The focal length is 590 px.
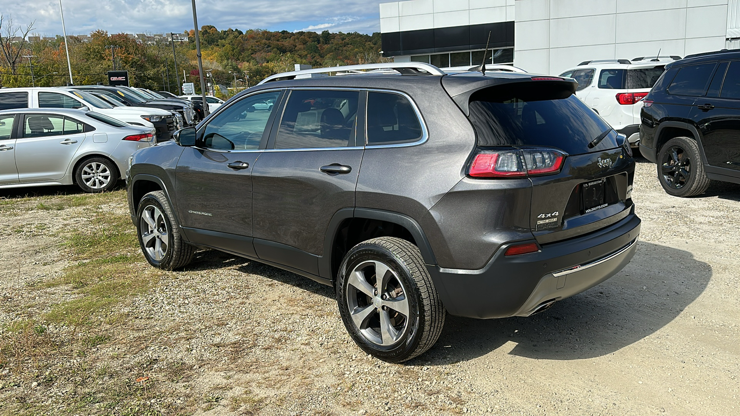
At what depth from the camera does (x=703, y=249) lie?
577cm

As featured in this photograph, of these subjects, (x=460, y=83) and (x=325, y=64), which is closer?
(x=460, y=83)

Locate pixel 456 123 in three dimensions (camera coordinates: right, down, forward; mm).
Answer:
(483, -473, 3305)

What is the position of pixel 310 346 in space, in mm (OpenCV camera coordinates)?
(-397, 929, 3967)

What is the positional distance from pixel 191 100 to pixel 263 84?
22.7 metres

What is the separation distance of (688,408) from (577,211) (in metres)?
1.17

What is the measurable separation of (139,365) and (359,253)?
1.57m

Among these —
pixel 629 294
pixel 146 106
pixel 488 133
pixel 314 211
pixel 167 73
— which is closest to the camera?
pixel 488 133

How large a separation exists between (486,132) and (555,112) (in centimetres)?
64

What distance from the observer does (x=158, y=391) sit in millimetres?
3422

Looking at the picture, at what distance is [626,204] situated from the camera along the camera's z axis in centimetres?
386

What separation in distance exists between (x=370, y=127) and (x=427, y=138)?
18.2 inches

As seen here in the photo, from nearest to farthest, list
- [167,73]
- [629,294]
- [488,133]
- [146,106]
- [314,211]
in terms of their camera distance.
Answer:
1. [488,133]
2. [314,211]
3. [629,294]
4. [146,106]
5. [167,73]

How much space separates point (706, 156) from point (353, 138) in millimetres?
5735

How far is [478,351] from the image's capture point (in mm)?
3842

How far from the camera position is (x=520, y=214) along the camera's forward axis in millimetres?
3109

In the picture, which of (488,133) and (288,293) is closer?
(488,133)

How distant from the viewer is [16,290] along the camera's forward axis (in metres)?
5.30

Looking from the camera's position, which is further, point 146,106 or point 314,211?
point 146,106

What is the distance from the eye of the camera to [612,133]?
154 inches

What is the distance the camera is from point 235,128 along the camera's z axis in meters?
4.73

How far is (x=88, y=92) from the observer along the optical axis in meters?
14.9

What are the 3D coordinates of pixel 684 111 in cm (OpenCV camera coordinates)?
(412, -126, 778)
